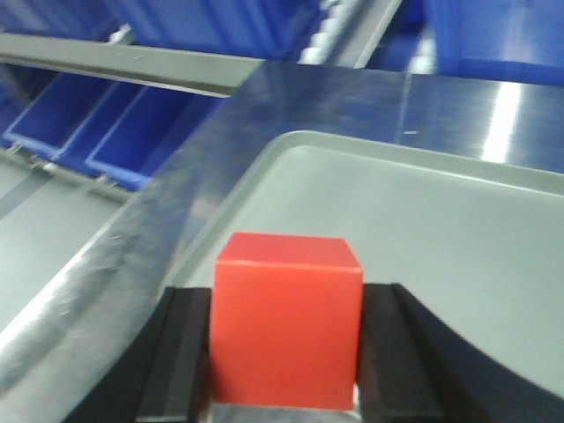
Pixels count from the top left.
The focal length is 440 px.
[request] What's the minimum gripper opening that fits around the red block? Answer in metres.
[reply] 0.033
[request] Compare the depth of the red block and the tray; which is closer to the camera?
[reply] red block
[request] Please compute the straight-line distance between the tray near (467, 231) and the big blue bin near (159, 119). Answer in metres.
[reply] 1.155
